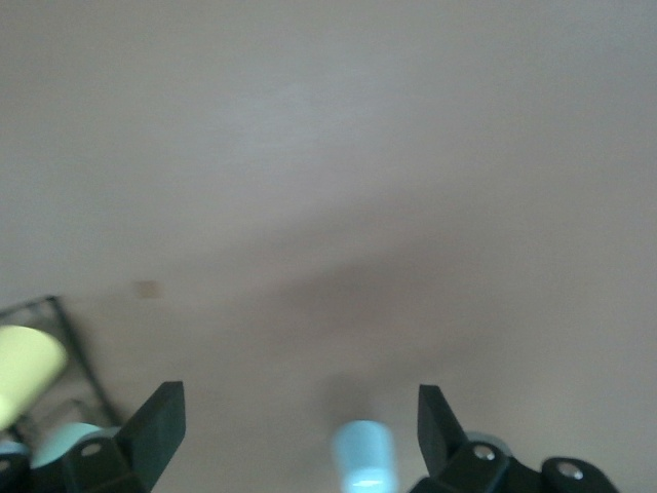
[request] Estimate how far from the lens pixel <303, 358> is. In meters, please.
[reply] 0.542 meters.
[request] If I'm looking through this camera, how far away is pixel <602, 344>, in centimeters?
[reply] 56.1 centimeters.
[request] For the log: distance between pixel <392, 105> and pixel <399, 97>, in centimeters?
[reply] 1.3 centimeters.
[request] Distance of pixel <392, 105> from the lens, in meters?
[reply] 0.480 meters.
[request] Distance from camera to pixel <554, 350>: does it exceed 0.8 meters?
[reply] Nope.
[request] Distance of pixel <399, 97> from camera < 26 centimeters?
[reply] Nope.
